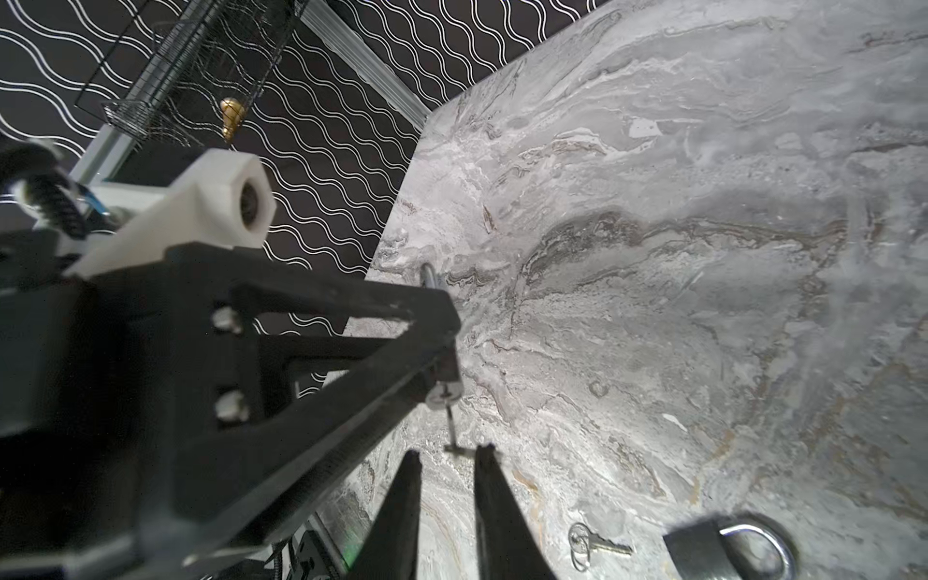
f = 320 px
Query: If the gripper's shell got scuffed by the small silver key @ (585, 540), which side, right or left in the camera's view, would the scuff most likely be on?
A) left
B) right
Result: B
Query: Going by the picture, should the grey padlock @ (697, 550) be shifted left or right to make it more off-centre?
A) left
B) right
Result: B
